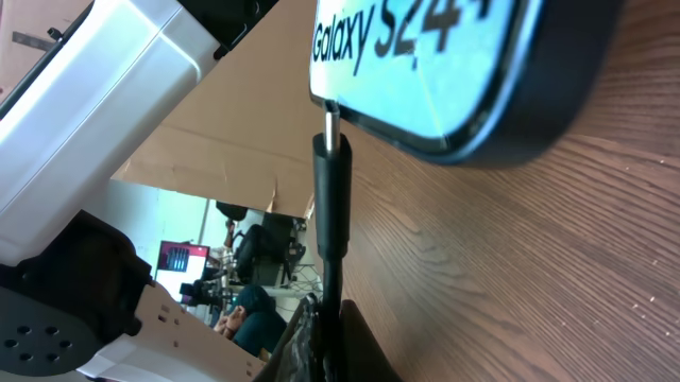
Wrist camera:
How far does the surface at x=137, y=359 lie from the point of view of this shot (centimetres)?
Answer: 25 cm
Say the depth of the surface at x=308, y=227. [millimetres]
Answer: 939 mm
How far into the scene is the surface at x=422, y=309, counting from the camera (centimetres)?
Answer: 42 cm
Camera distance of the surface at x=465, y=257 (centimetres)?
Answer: 37 cm
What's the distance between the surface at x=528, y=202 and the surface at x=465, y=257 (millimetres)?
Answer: 92 mm
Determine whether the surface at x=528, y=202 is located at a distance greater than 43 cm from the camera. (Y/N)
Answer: N
